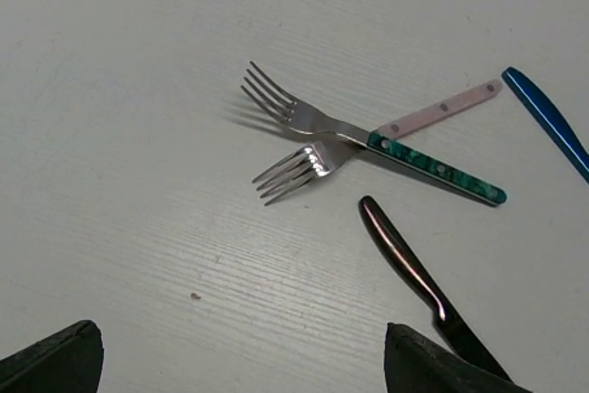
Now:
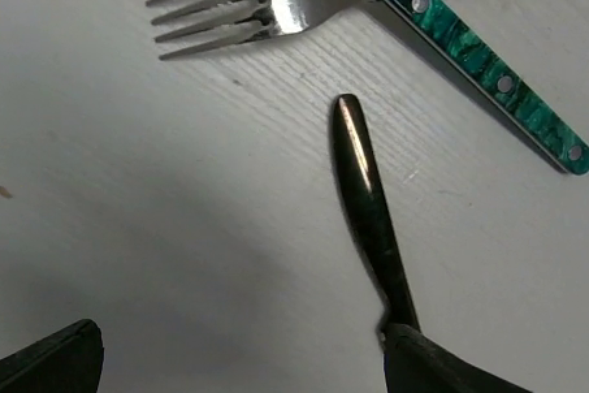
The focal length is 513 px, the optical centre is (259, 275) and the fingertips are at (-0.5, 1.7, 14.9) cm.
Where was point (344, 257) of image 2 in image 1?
[396, 285]
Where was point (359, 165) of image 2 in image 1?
[385, 230]
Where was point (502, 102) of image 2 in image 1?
[443, 177]
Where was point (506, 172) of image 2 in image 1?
[463, 214]
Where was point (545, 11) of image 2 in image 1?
[445, 136]
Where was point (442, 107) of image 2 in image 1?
[415, 191]
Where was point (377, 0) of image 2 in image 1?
[364, 150]
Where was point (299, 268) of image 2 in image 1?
[373, 299]
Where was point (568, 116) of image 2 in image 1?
[481, 176]
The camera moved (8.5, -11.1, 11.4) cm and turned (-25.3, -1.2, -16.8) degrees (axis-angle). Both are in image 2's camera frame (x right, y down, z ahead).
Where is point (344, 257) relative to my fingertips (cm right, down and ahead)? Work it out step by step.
Match in image 1: (396, 285)
Lens distortion: small
Without the rotation = (396, 285) rotated by (25.3, 1.2, 16.8) degrees = (444, 94)
Parallax in y = 94 - 257 = -163 px
Pixels from centre = 94 - 275 = -181 px
Depth = (focal length * move down - pixels from centre * move ahead) / parallax = (513 * (-11.1) - (-181) * 11.4) / (-163) = (-5694.3 - (-2063.4)) / (-163) = -3630.9 / (-163) = 22.3 cm
Right of the camera = (x - centre x) * depth / focal length = (344 - 259) * 22.3 / 513 = 3.7 cm
Down from the camera = (y - centre y) * depth / focal length = (257 - 275) * 22.3 / 513 = -0.8 cm
From the fingertips = (right, down, depth) - fingertips = (3.7, -0.8, 22.3) - (-0.5, 1.7, 14.9) = (4.2, -2.5, 7.4) cm
If I closed now, would that point be between the fingertips? no
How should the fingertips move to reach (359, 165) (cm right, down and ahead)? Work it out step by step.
Match in image 1: (385, 230)
Lens distortion: small
Without the rotation = (385, 230) rotated by (25.3, 1.2, 16.8) degrees = (459, 27)
Parallax in y = 27 - 165 = -138 px
Pixels from centre = 27 - 275 = -248 px
Depth = (focal length * move down - pixels from centre * move ahead) / parallax = (513 * (-11.1) - (-248) * 11.4) / (-138) = (-5694.3 - (-2827.2)) / (-138) = -2867.1 / (-138) = 20.8 cm
Right of the camera = (x - centre x) * depth / focal length = (359 - 259) * 20.8 / 513 = 4.1 cm
Down from the camera = (y - centre y) * depth / focal length = (165 - 275) * 20.8 / 513 = -4.5 cm
From the fingertips = (right, down, depth) - fingertips = (4.1, -4.5, 20.8) - (-0.5, 1.7, 14.9) = (4.6, -6.2, 5.9) cm
If I closed now, would that point be between the fingertips? no
